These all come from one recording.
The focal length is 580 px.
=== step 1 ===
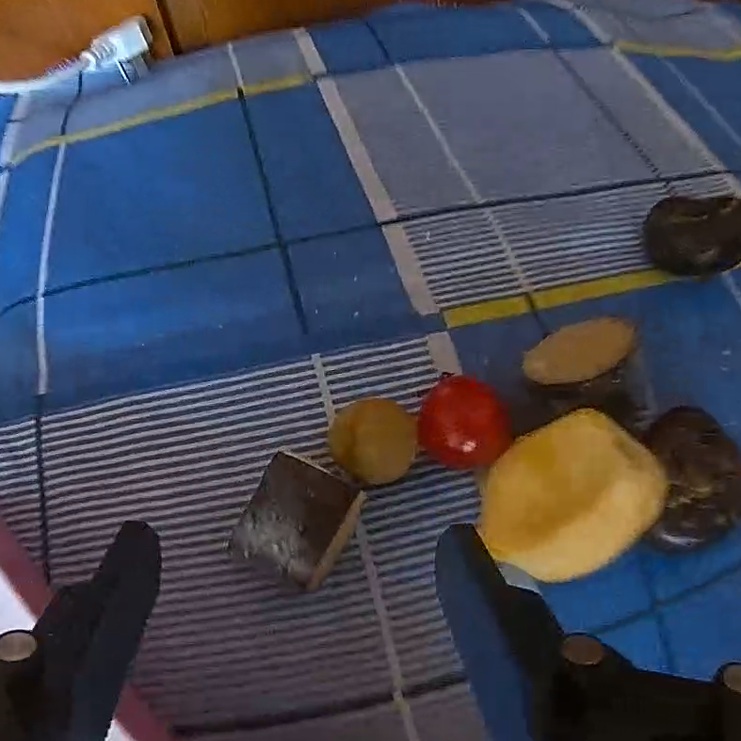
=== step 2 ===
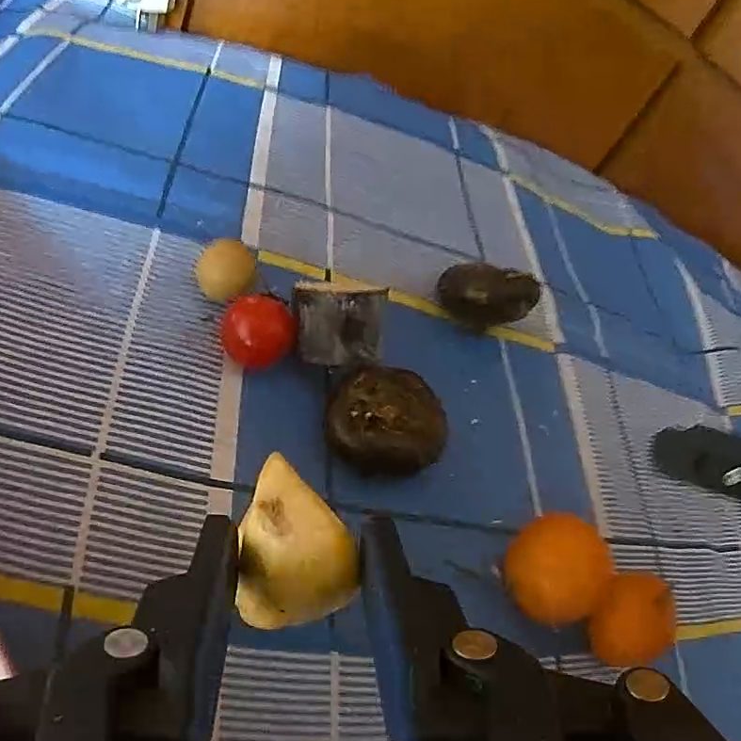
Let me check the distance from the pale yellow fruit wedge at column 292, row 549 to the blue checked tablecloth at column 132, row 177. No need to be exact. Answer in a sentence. I get 20cm.
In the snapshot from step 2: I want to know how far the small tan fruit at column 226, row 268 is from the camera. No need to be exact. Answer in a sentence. The depth is 21cm.
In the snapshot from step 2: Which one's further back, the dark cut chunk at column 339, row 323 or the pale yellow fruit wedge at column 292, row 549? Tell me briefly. Probably the dark cut chunk.
